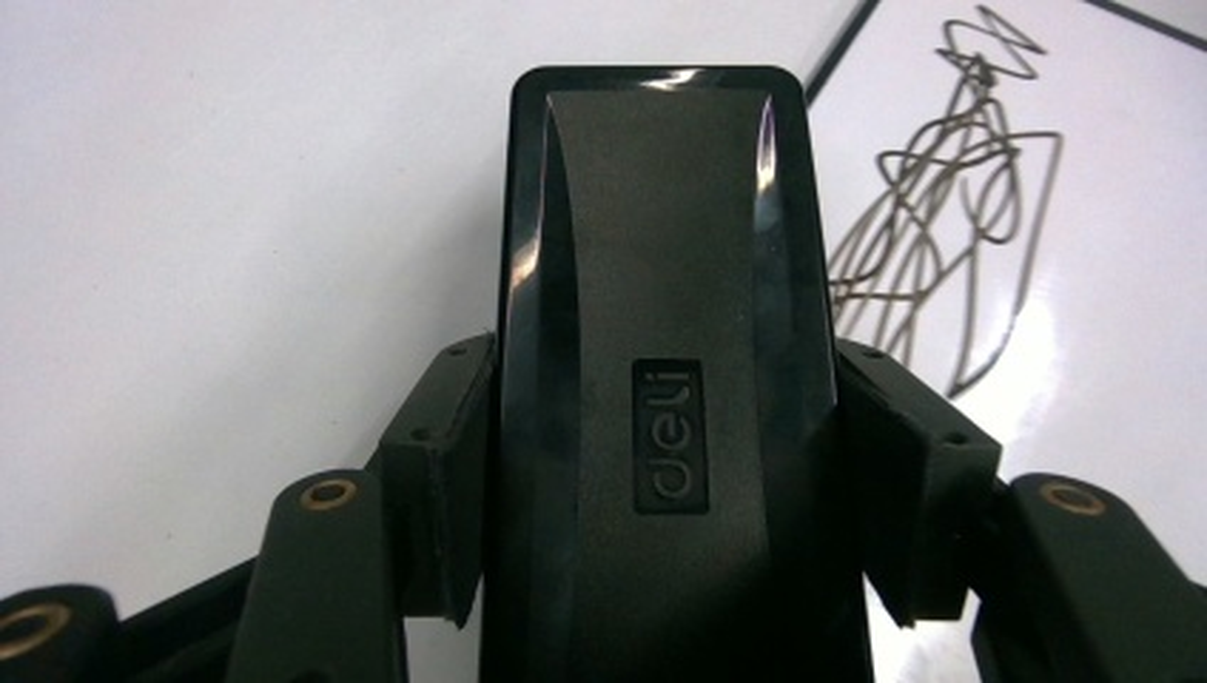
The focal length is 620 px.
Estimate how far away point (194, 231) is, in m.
0.147
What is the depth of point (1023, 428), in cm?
12.7
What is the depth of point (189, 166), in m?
0.154
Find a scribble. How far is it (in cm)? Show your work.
Position in the image: (949, 229)
Opposite edges: (877, 159), (1036, 235)
Apparent span = √((1036 - 877)² + (235 - 159)²) = 176 px
True span ≈ 4.0 cm
Distance from the camera = focal length · true span / apparent span = 620 · 4.0 / 176 = 14.1 cm
